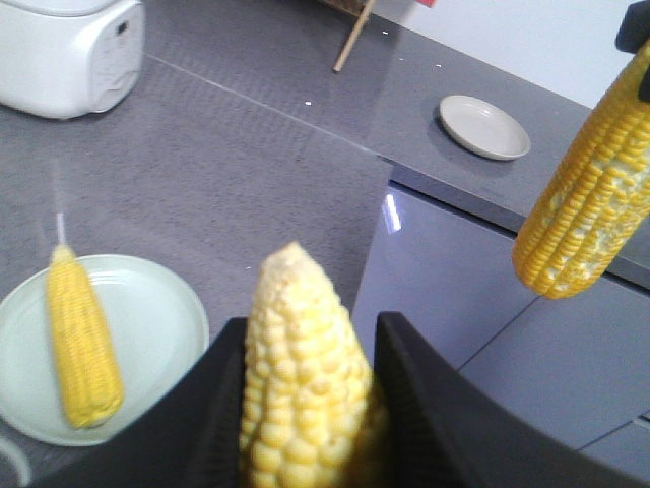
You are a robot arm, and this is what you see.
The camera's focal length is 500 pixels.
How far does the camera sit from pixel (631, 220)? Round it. About 0.26 m
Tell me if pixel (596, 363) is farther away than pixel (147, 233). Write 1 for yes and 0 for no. 1
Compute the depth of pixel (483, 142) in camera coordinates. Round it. About 0.99 m
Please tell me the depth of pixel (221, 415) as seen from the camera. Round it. About 0.08 m
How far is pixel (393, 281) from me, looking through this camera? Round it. About 1.07 m
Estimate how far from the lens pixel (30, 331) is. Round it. About 0.47 m
